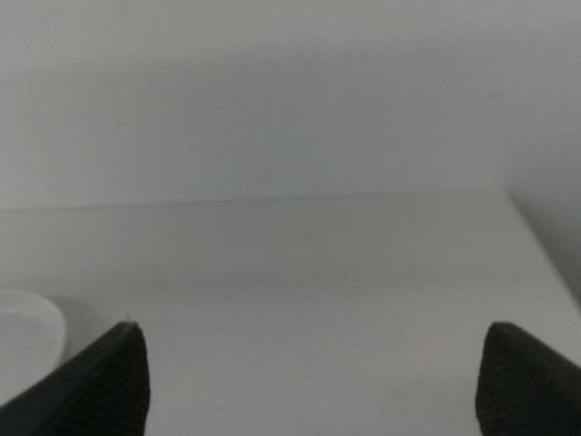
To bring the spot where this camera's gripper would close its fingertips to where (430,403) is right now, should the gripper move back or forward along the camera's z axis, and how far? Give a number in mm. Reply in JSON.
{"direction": "forward", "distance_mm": 267}

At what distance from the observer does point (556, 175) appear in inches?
25.49

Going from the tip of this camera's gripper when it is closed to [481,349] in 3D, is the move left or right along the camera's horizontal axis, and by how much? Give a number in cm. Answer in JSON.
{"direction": "right", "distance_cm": 14.3}

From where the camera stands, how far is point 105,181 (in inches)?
26.29

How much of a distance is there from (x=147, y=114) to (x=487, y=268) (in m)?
0.40

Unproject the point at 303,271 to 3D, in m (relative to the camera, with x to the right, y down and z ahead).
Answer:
(0.012, 0.052, 0.532)

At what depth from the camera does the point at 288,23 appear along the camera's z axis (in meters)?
0.57

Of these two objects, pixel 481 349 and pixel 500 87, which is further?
pixel 500 87

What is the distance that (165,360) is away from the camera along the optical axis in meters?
0.43

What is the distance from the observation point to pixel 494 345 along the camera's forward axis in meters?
0.11

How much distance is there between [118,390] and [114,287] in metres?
0.44

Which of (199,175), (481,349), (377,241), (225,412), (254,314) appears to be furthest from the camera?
(199,175)

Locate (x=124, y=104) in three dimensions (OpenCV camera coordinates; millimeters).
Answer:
(-187, -127, 616)

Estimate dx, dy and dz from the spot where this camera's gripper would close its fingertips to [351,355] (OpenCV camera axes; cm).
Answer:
(4.3, 7.6, 31.0)

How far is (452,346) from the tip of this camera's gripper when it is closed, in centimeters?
34.4

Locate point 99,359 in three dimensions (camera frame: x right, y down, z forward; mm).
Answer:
(-33, 25, 96)

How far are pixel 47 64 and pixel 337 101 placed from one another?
1.044ft

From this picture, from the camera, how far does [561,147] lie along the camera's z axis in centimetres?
62.9

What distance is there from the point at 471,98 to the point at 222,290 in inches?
13.44

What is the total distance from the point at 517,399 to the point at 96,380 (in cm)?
7.5

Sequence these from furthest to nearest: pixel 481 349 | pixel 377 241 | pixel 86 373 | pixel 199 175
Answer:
pixel 199 175 > pixel 377 241 > pixel 481 349 > pixel 86 373

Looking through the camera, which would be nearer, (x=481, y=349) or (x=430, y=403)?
(x=430, y=403)

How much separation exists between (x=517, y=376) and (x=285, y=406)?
12.12 inches

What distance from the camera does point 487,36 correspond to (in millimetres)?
571

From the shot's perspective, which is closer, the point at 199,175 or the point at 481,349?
the point at 481,349

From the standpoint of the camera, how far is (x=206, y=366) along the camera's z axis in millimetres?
424

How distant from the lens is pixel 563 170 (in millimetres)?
644
